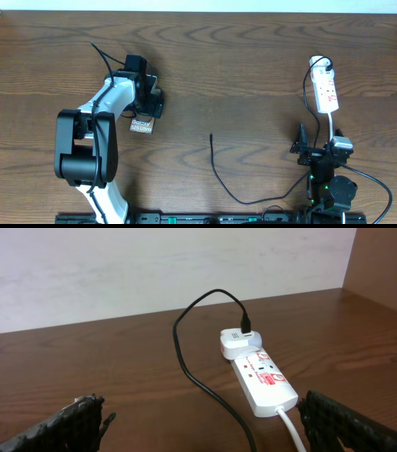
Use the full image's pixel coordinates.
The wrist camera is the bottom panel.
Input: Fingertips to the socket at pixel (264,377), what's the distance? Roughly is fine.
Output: 229 mm
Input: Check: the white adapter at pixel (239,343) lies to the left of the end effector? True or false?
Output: False
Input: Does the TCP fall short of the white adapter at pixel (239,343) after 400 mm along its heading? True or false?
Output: False
